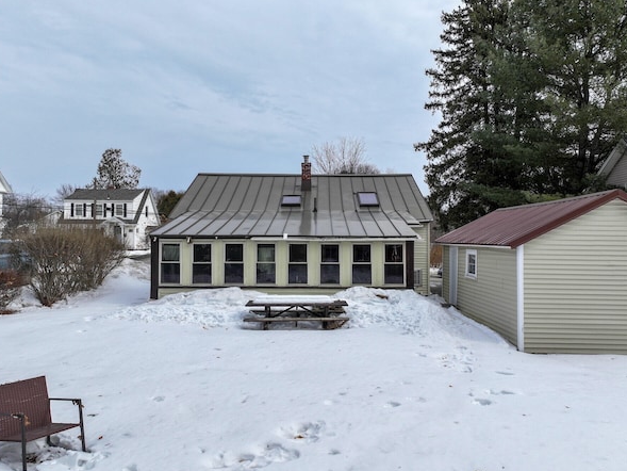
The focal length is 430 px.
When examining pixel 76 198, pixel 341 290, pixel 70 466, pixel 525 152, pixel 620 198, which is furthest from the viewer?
pixel 76 198

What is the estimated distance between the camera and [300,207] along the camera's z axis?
797 inches

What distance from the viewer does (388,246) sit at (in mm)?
16723

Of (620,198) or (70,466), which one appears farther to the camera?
(620,198)

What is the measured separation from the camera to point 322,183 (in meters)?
22.3

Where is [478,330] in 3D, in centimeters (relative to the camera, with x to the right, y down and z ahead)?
(439, 254, 1157)

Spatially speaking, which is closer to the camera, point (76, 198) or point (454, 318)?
point (454, 318)

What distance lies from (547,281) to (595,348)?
1.84 m

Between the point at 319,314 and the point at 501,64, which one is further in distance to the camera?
the point at 501,64

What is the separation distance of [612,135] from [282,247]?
56.2ft

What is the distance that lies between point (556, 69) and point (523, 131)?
10.1ft

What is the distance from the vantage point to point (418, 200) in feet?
68.3

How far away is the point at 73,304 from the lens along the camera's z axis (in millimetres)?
16640

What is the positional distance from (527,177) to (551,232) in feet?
51.9

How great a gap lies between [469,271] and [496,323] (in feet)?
8.87

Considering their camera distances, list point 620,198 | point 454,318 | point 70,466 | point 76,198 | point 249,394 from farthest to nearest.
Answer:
point 76,198 → point 454,318 → point 620,198 → point 249,394 → point 70,466

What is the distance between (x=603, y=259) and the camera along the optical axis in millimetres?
10047

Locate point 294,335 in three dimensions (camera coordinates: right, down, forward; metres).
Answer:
(-0.51, 2.62, 11.39)

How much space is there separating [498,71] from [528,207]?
1054 centimetres

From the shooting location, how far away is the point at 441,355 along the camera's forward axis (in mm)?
9354

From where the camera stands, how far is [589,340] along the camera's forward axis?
32.9ft

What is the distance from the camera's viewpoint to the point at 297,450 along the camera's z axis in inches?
192

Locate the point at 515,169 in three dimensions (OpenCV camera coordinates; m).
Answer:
(11.22, -3.63, 24.13)
